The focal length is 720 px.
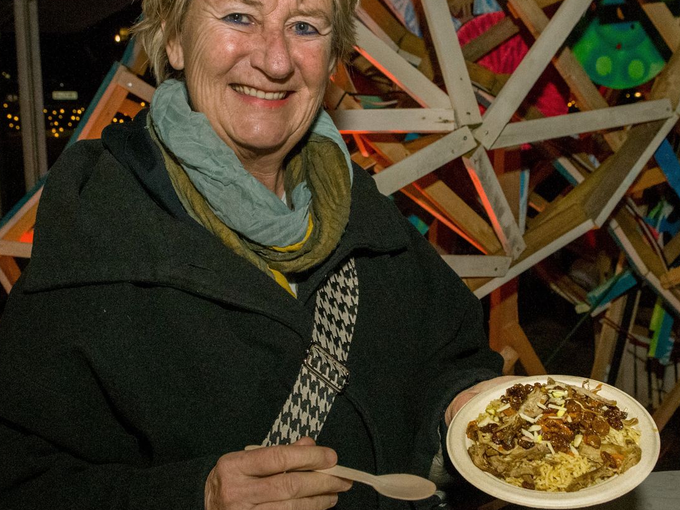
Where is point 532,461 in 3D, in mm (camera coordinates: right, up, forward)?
(408, -439, 1563)

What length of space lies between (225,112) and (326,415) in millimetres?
748

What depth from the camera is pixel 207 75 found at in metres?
1.69

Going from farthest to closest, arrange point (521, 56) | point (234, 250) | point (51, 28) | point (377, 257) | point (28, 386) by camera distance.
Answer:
1. point (51, 28)
2. point (521, 56)
3. point (377, 257)
4. point (234, 250)
5. point (28, 386)

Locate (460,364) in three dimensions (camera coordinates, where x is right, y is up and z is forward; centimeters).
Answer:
(34, -31, 207)

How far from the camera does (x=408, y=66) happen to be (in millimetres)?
3235

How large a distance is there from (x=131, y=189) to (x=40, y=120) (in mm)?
4941

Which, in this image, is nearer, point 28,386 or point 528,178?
point 28,386

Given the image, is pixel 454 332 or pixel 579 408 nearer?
pixel 579 408

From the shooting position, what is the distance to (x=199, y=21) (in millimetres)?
1671

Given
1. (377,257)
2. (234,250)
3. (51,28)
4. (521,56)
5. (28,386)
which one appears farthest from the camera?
(51,28)

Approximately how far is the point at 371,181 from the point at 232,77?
555 millimetres

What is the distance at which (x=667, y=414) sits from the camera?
4832 millimetres

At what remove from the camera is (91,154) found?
161 centimetres

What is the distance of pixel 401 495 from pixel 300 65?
1.01 metres

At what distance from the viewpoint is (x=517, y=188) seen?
169 inches

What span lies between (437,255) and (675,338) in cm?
395

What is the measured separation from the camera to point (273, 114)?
1.71 metres

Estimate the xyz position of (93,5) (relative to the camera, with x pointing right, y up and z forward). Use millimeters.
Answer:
(-2292, 2321, 6482)

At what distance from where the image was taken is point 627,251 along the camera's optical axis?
14.8 feet

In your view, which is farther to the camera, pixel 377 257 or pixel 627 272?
pixel 627 272

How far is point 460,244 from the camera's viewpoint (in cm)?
524

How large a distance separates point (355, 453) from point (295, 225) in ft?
1.80
